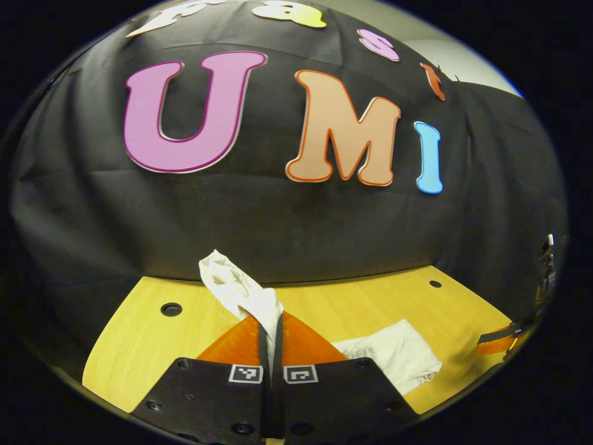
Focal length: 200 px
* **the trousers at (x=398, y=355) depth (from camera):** 10.5 inches
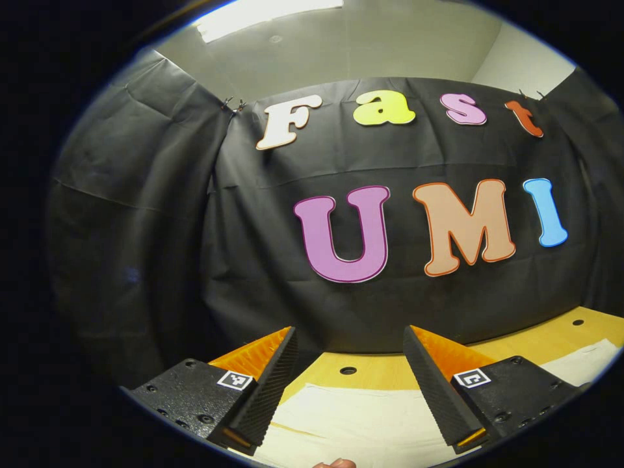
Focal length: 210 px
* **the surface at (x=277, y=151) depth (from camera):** 29.0 inches
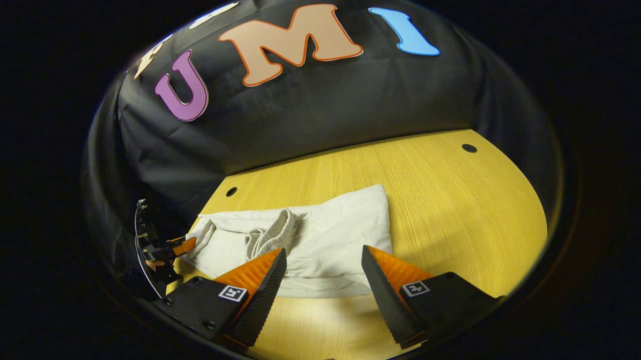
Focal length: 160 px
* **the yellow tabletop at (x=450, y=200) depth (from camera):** 9.9 inches
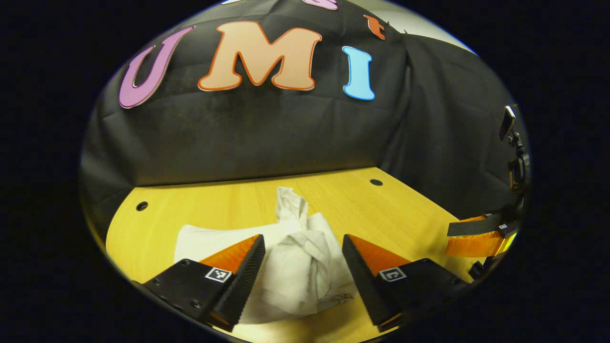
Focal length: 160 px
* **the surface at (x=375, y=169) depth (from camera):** 27.1 inches
